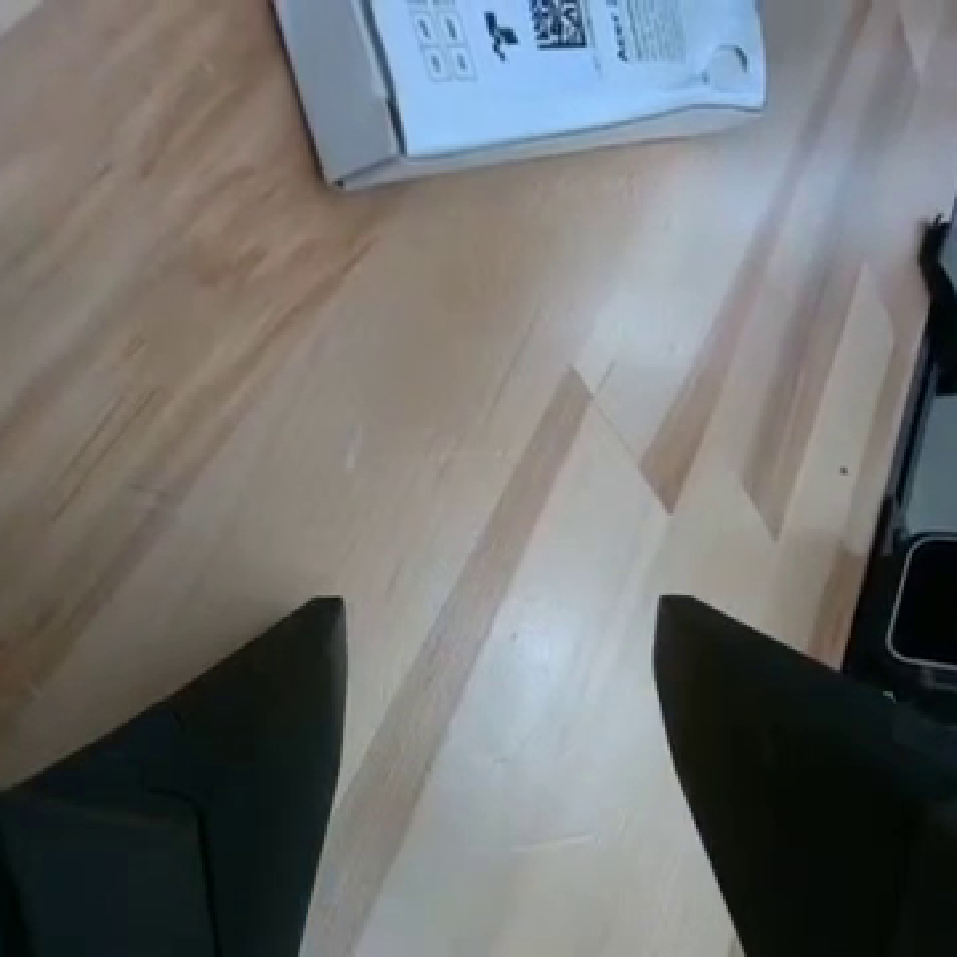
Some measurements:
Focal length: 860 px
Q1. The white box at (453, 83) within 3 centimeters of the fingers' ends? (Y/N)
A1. N

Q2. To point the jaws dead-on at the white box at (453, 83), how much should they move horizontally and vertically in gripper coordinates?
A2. left: 0.7 centimeters, up: 6.7 centimeters

